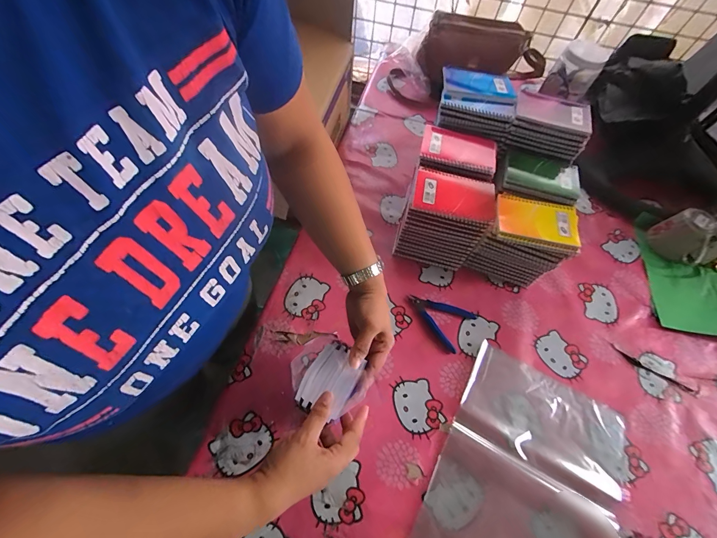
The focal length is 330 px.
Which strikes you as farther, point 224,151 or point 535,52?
point 535,52

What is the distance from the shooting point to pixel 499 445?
51.2 centimetres

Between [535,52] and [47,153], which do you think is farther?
[535,52]

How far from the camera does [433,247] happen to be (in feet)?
2.07

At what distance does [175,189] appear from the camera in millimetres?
207

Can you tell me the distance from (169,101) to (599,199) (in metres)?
0.91

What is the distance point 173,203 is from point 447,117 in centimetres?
56.3

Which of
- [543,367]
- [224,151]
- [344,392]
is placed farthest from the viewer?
[543,367]

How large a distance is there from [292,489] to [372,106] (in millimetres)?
849

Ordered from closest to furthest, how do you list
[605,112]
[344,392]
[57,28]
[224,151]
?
[57,28]
[224,151]
[344,392]
[605,112]

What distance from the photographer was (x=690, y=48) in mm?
845

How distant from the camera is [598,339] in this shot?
607 millimetres

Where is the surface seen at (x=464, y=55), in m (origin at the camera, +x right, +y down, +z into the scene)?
(0.264, -0.533, 0.835)

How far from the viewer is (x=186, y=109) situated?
20.4cm

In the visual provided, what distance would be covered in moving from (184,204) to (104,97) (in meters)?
0.07

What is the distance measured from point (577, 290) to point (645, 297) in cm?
12.8

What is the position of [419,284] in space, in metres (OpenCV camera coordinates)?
(0.115, 0.030, 0.637)

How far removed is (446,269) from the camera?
65.5 cm

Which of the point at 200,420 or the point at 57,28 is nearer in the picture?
the point at 57,28

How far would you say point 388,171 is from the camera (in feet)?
2.54

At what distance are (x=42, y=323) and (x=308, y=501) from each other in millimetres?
430

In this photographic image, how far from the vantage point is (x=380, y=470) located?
48.9 cm

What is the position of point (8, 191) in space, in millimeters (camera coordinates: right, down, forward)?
(-155, -34, 148)
